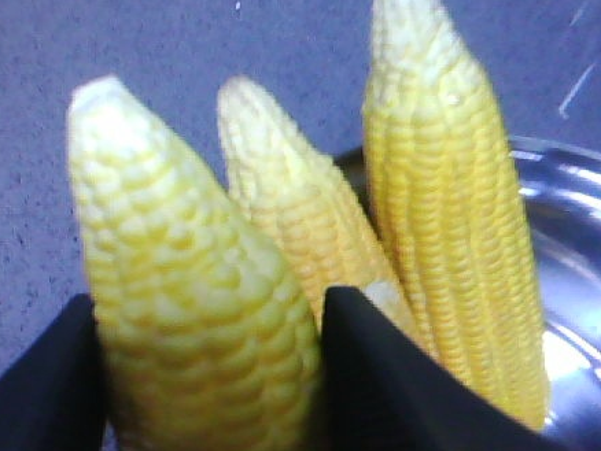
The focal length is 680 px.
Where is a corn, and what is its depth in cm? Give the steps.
Pixel: (209, 335)
Edge pixels: (97, 320), (299, 286)
Size in pixels = sqrt((299 - 97)**2 + (320 - 286)**2) = 205 px
True size ~ 3.1 cm
Distance = focal length * true size / size in pixels = 680 * 3.1 / 205 = 10.3 cm
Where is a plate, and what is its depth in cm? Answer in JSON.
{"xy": [596, 209], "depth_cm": 24.4}
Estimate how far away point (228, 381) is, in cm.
9.3
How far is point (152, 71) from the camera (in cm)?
44.5
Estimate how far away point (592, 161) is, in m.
0.246
